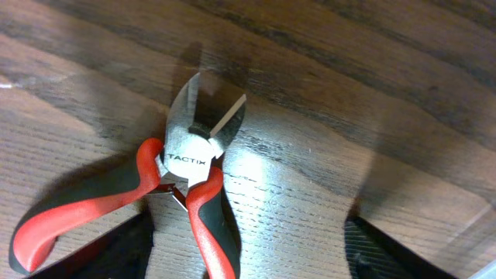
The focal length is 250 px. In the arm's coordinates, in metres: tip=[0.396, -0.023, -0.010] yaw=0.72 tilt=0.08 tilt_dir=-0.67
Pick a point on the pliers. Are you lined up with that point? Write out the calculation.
Pliers: at (197, 142)
Going straight down, the gripper lands at: (247, 225)
Offset right in the image ≈ -0.013 m
Offset up in the image ≈ 0.043 m
Image right, in the arm's axes = (cos(yaw), sin(yaw)) = (cos(0.72), sin(0.72)) = (0.752, 0.659)
Image up, in the arm's axes = (-sin(yaw), cos(yaw)) = (-0.659, 0.752)
Move = offset right * image right + offset up * image up = -0.013 * (0.752, 0.659) + 0.043 * (-0.659, 0.752) = (-0.038, 0.024) m
New position = tip + move = (0.396, -0.023) + (-0.038, 0.024) = (0.358, 0.001) m
Distance to move = sqrt((-0.038)^2 + 0.024^2) = 0.045 m
Lined up (within 0.02 m)? 0.045 >= 0.02, so no
